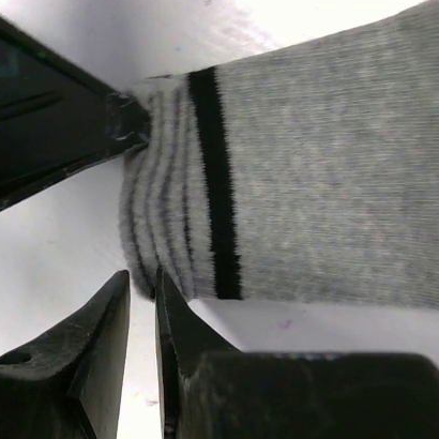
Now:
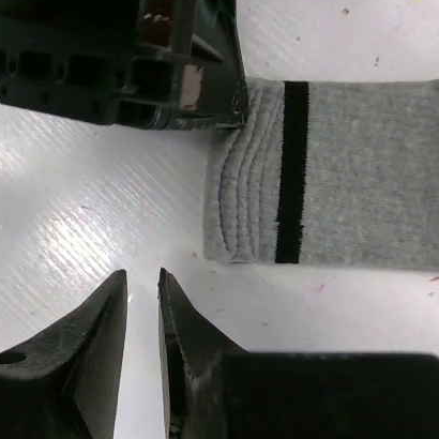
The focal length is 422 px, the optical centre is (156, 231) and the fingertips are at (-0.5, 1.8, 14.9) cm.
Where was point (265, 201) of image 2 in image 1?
[194, 228]
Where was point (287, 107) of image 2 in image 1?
[198, 107]
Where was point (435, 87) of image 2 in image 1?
[401, 25]
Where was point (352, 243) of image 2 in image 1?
[304, 276]
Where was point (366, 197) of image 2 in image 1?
[317, 212]
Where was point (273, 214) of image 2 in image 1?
[205, 242]
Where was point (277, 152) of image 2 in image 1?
[198, 166]
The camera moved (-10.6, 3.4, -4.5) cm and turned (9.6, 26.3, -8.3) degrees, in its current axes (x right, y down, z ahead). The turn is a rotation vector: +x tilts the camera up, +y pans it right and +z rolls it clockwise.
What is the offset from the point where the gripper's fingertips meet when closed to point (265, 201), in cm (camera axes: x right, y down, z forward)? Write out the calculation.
Match in image 1: (194, 228)
Lens distortion: small
Corrected for the turn = (194, 228) rotated by (-9.6, -26.3, 8.3) degrees = (-13, 294)
Disparity in x = -13 − 265 = -278 px
Pixels from centre = -13 − 156 = -169 px
Depth = (focal length × move right − pixels from centre × move ahead) ÷ disparity = (422 × (-10.6) − (-169) × (-4.5)) ÷ (-278) = (-4473.2 − 760.5) ÷ (-278) = -5233.7 ÷ (-278) = 18.8 cm
Right of the camera = (x − centre x) × depth ÷ focal length = (265 − 156) × 18.8 ÷ 422 = 4.9 cm
Down from the camera = (y − centre y) × depth ÷ focal length = (201 − 231) × 18.8 ÷ 422 = -1.3 cm
From the fingertips = (right, down, depth) − fingertips = (4.9, -1.3, 18.8) − (-0.5, 1.8, 14.9) = (5.4, -3.1, 3.9) cm
Is that point where the fingertips would close? no
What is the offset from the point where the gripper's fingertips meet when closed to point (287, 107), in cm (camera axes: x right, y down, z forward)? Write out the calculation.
Match in image 1: (198, 107)
Lens distortion: small
Corrected for the turn = (198, 107) rotated by (-9.6, -26.3, 8.3) degrees = (13, 170)
Disparity in x = 13 − 287 = -274 px
Pixels from centre = 13 − 156 = -143 px
Depth = (focal length × move right − pixels from centre × move ahead) ÷ disparity = (422 × (-10.6) − (-143) × (-4.5)) ÷ (-274) = (-4473.2 − 643.5) ÷ (-274) = -5116.7 ÷ (-274) = 18.7 cm
Right of the camera = (x − centre x) × depth ÷ focal length = (287 − 156) × 18.7 ÷ 422 = 5.8 cm
Down from the camera = (y − centre y) × depth ÷ focal length = (107 − 231) × 18.7 ÷ 422 = -5.5 cm
From the fingertips = (right, down, depth) − fingertips = (5.8, -5.5, 18.7) − (-0.5, 1.8, 14.9) = (6.3, -7.3, 3.8) cm
Is that point where the fingertips would close? no
